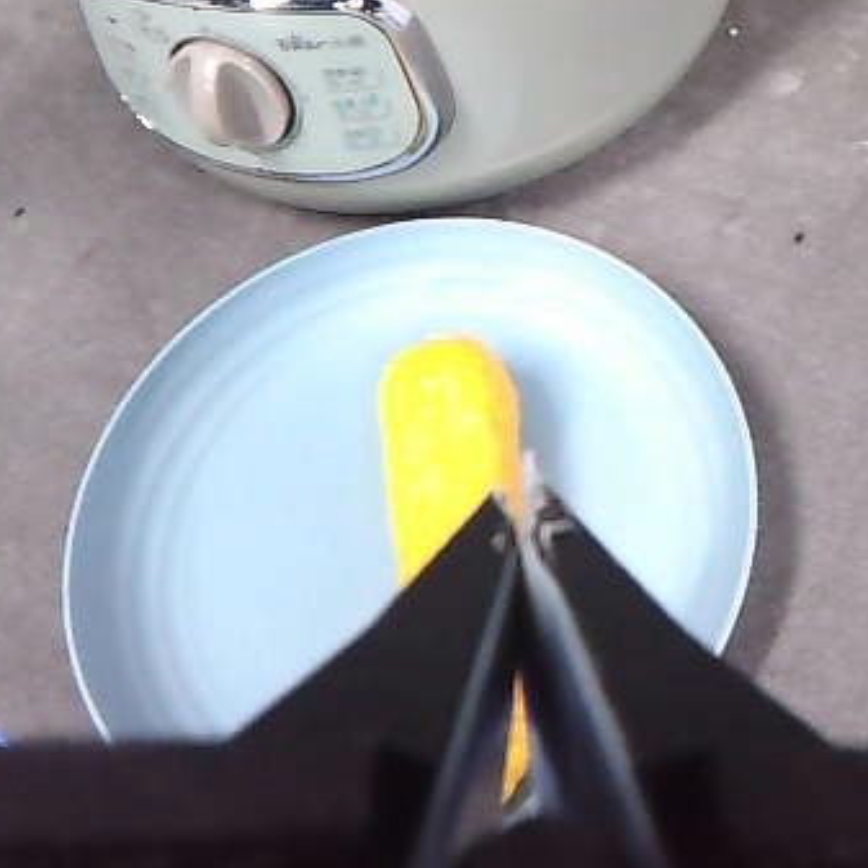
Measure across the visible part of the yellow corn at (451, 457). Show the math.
Physical span ≈ 3.9 cm
Opposite edges: (384, 464), (520, 451)
Span in pixels = √((520 - 384)² + (464 - 451)²) = 137 px
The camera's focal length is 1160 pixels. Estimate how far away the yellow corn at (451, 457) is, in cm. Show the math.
Depth = focal length × physical span / span in pixels = 1160 × 3.9 / 137 = 33.0 cm
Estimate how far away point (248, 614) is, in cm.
34.1
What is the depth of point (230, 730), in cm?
32.2
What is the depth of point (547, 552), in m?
0.112
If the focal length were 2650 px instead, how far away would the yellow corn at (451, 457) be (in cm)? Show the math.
Depth = focal length × physical span / span in pixels = 2650 × 3.9 / 137 = 75.4 cm
